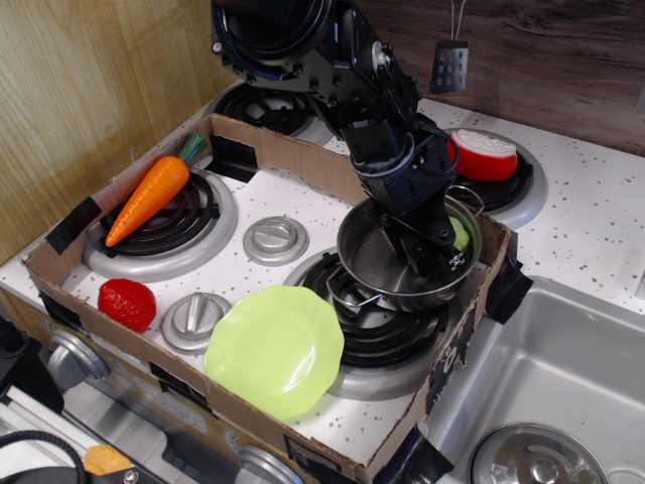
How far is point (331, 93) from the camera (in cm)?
30.6
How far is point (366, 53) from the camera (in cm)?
29.4
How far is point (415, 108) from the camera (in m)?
0.355
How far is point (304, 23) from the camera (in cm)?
23.6
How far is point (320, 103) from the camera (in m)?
0.333
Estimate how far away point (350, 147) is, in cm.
35.2
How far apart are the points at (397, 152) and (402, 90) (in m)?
0.035
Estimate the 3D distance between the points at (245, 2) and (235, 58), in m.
0.057
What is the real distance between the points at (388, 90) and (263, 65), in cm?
7.2
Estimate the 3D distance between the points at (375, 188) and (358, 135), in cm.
5.4
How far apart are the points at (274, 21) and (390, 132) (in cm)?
12.4
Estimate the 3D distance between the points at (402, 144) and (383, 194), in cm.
3.6
